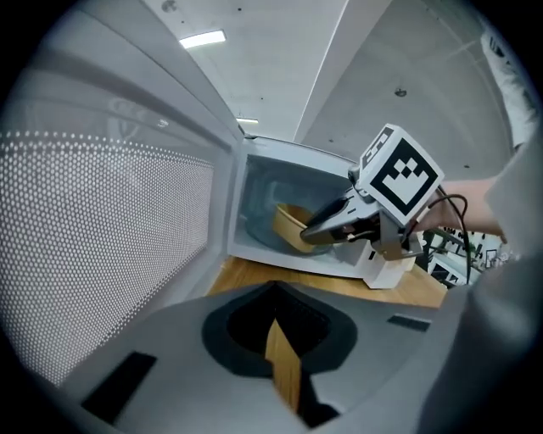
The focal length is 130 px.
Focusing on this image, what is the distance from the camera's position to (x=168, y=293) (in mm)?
90

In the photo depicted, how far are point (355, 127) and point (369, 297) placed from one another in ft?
16.301

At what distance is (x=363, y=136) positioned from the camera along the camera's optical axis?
11.368 ft

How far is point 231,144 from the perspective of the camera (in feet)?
0.505

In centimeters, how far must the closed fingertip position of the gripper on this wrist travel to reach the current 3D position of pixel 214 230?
11.8

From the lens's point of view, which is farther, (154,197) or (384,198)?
(384,198)

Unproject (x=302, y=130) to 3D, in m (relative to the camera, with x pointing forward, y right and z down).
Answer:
(2.315, 0.630, -1.780)

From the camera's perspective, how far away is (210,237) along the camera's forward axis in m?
0.169

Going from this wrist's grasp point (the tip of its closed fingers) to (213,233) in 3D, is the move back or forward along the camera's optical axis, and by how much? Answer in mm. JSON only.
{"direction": "forward", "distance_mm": 65}

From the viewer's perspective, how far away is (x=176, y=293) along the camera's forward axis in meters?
0.102

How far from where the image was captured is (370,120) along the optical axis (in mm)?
2606

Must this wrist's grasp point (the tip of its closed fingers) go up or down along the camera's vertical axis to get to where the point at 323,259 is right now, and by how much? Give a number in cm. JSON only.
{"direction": "down", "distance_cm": 4.1}

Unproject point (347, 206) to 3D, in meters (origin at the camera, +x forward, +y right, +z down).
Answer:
(0.153, 0.099, -0.014)

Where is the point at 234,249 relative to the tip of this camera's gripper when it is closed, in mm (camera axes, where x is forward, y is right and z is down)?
(130, -81, 11)

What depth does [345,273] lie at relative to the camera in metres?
0.258

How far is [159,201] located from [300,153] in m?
0.199

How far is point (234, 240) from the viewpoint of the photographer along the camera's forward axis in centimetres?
24.3

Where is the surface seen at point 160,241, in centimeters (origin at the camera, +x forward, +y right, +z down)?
(8.3, -8.9, 1.9)

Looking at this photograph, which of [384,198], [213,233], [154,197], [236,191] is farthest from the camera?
[236,191]

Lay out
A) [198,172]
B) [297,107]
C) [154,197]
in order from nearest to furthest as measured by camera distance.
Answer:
[154,197], [198,172], [297,107]

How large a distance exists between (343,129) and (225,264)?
5.214 m

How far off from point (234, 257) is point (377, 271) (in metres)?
0.320

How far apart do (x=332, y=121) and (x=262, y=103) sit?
2.387m

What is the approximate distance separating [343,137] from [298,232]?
18.440 ft

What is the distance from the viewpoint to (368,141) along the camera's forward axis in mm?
3671

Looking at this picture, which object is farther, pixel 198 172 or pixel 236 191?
pixel 236 191

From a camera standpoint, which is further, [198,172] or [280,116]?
[280,116]
